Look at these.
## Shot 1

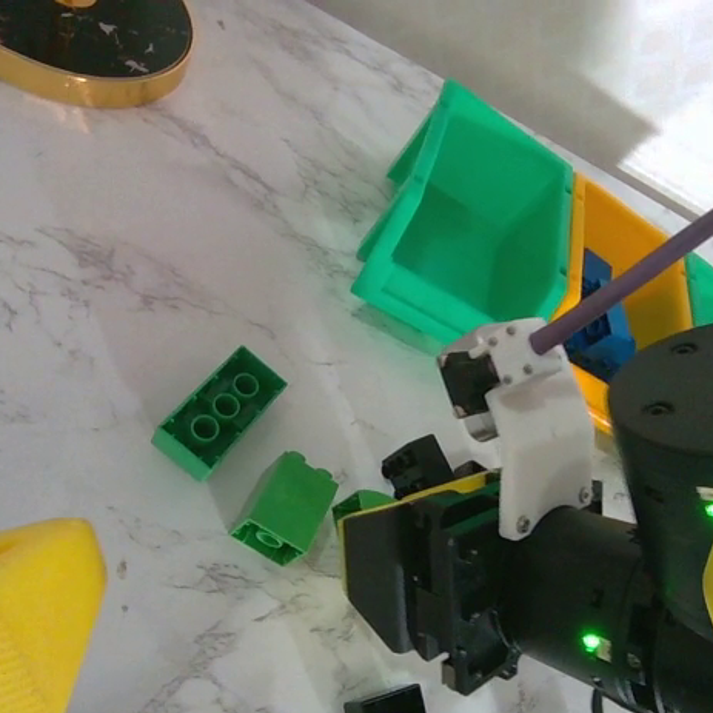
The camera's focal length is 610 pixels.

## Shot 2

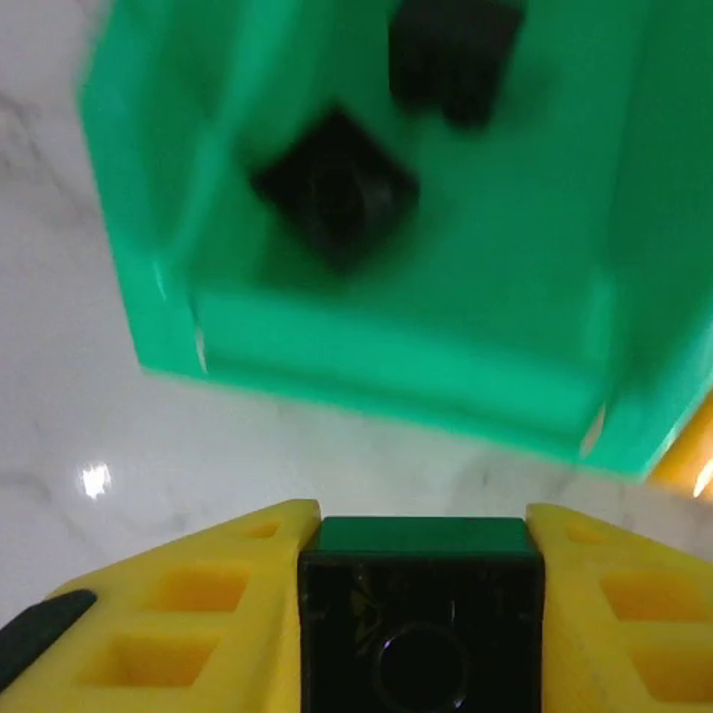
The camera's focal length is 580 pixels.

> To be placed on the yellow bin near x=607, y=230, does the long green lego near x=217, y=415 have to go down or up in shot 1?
Up
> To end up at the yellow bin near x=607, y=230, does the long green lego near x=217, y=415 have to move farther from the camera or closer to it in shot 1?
Farther
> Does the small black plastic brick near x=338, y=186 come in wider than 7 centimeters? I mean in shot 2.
No
